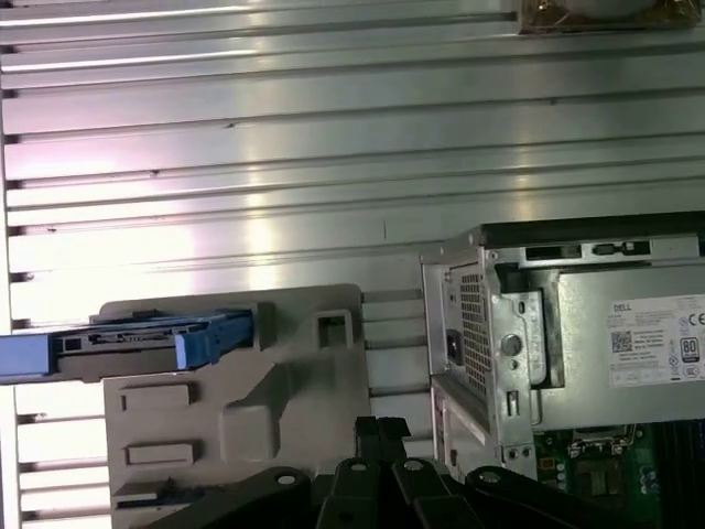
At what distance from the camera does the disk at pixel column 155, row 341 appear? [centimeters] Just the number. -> 21.5
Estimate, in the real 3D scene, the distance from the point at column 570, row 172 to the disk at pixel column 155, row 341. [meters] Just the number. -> 0.355
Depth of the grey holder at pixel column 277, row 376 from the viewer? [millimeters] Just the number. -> 343
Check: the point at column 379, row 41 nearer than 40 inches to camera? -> yes
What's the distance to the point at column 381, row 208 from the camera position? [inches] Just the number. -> 14.9
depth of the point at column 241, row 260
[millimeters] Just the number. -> 374
